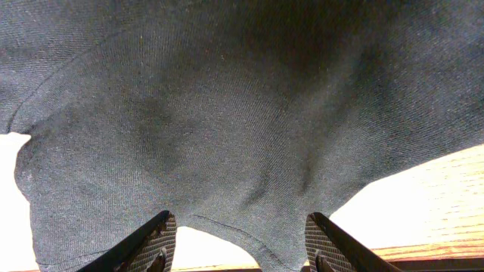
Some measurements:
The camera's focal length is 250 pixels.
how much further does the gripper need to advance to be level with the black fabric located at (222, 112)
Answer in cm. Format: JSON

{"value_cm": 2.3}

